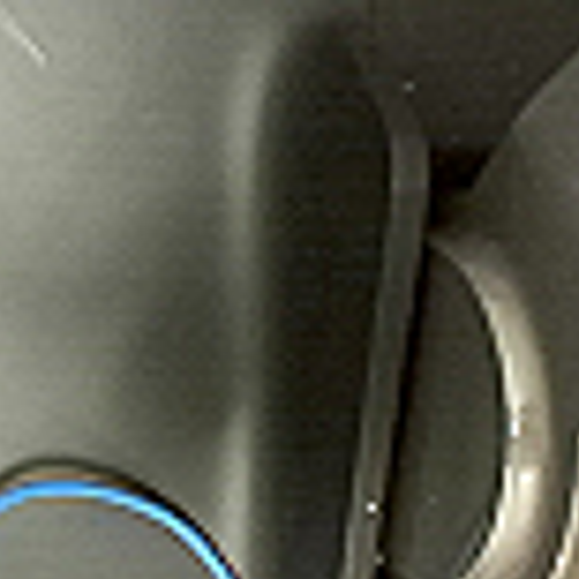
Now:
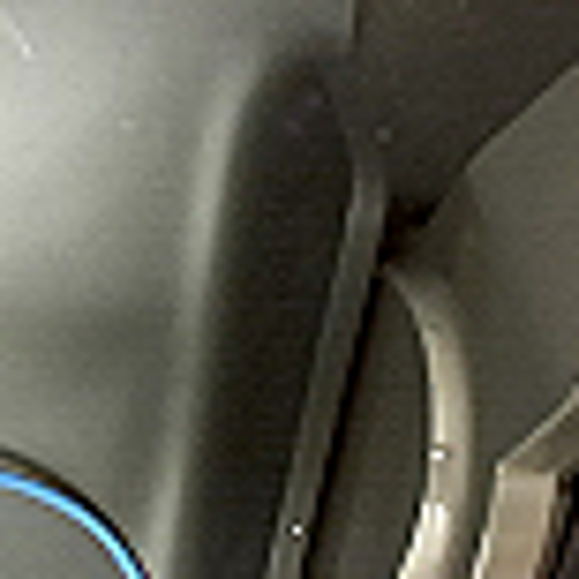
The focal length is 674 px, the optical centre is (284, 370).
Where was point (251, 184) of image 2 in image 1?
[284, 162]
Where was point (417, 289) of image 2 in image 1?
[471, 257]
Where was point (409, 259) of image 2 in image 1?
[458, 226]
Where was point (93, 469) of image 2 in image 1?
[161, 466]
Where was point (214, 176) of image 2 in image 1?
[244, 158]
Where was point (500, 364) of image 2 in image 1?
[573, 330]
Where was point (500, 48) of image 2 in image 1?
out of view
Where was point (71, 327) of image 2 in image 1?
[121, 331]
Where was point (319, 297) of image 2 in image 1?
[370, 273]
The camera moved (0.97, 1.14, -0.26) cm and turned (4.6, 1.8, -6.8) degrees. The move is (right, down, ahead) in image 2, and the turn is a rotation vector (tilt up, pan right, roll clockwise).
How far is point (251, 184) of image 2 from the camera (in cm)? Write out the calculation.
Match in image 1: (284, 162)
Lens distortion: small
Without the rotation = (284, 162) rotated by (-4.6, -1.8, 6.8) degrees = (284, 220)
Shift in y = 220 - 184 = 36 px
Pixels from centre = 220 - 370 = -150 px
Depth = (focal length · move down - pixels from centre · move ahead) / shift = (674 · 1.14 - (-150) · (-0.26)) / 36 = (768.36 - 39) / 36 = 729.36 / 36 = 20.3 cm
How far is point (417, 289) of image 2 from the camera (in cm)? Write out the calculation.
Match in image 1: (471, 257)
Lens distortion: small
Without the rotation = (471, 257) rotated by (-4.6, -1.8, 6.8) degrees = (456, 334)
Shift in y = 334 - 289 = 45 px
Pixels from centre = 334 - 370 = -36 px
Depth = (focal length · move down - pixels from centre · move ahead) / shift = (674 · 1.14 - (-36) · (-0.26)) / 45 = (768.36 - 9.36) / 45 = 759 / 45 = 16.9 cm
